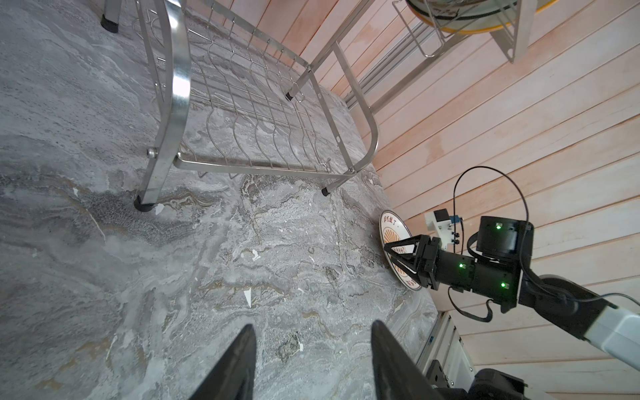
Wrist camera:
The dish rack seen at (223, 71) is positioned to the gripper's left.
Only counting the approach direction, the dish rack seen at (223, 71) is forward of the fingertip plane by 38.0 cm.
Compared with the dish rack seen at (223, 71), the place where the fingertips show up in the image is lower.
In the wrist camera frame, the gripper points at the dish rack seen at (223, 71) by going up.
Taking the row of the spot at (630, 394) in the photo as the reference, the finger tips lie above it.
